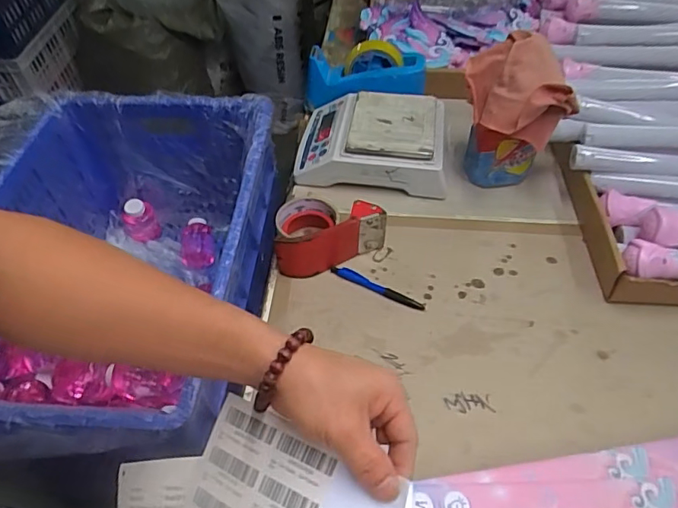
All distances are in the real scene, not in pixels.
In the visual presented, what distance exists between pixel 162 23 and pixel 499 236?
1.640 meters

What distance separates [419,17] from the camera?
3.165ft

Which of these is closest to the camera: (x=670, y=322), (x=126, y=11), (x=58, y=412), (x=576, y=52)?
(x=58, y=412)

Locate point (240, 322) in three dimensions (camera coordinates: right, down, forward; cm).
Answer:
(-6.6, 4.6, 33.9)

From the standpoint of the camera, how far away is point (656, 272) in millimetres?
590

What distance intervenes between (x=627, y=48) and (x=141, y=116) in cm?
79.8

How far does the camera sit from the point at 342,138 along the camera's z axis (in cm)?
74.9

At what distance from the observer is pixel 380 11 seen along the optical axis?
105.3cm

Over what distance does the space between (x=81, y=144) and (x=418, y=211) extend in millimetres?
559

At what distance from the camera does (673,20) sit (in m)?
0.895

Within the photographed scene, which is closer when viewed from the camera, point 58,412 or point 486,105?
point 58,412

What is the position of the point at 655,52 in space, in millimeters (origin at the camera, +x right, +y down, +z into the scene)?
(518, -330, 825)

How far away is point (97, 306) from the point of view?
0.325m

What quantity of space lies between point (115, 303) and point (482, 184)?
585mm

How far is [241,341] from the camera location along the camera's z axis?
33.2 cm

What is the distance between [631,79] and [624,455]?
596 millimetres

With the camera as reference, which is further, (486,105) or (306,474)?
(486,105)

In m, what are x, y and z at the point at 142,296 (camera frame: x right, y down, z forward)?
(-0.129, 0.028, 0.333)

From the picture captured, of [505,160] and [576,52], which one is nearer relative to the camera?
[505,160]

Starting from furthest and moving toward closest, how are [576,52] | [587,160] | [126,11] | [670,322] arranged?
1. [126,11]
2. [576,52]
3. [587,160]
4. [670,322]

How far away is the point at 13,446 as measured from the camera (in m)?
0.467

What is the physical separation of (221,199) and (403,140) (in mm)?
361

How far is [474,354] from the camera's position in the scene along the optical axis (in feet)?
1.939
